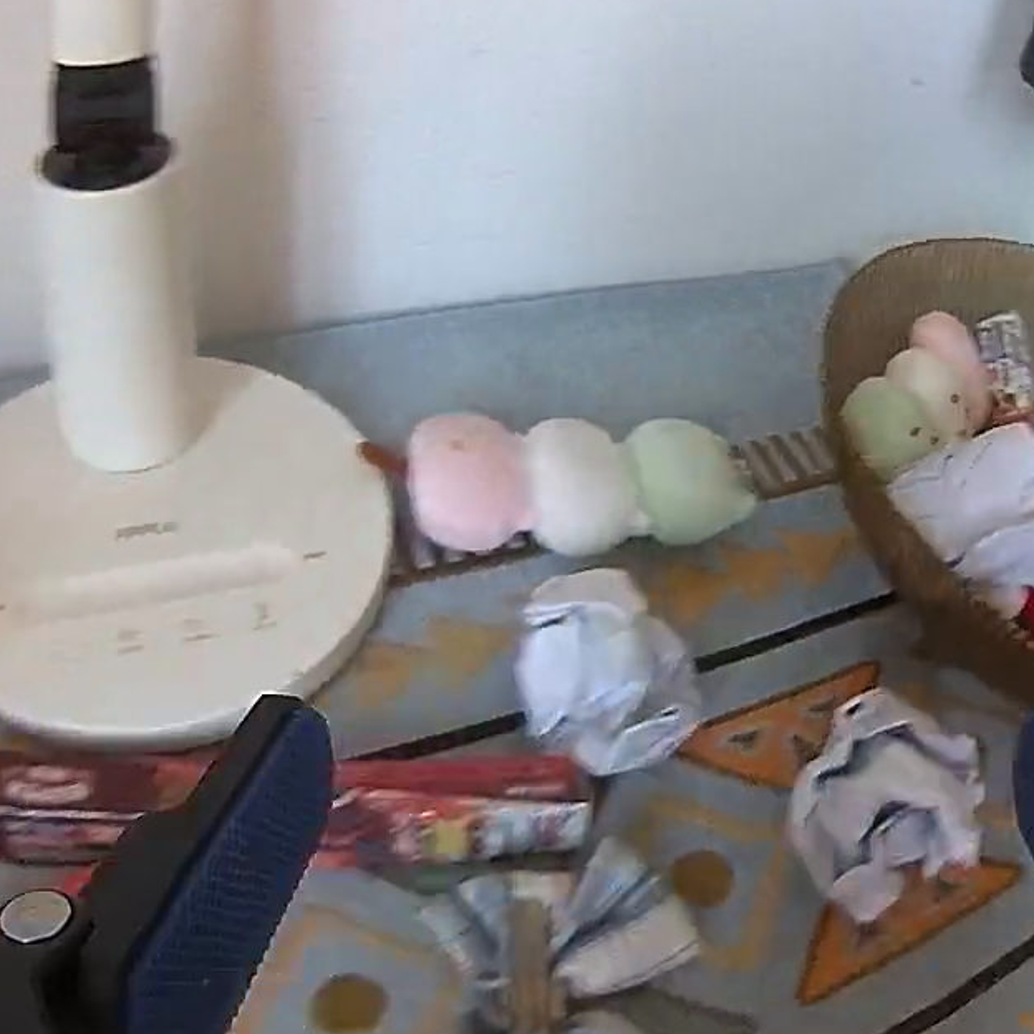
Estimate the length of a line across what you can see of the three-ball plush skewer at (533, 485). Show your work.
Actual size ≈ 11.5 cm
Edges: (405, 481), (753, 492)
Size in pixels = √((753 − 405)² + (492 − 481)²) = 348 px
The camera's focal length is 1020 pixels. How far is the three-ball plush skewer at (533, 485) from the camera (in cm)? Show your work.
Distance = focal length × actual size / size in pixels = 1020 × 11.5 / 348 = 33.7 cm
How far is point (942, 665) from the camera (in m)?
0.34
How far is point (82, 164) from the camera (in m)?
0.24
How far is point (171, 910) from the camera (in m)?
0.07
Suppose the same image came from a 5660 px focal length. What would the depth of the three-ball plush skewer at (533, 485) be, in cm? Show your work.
Distance = focal length × actual size / size in pixels = 5660 × 11.5 / 348 = 187.0 cm
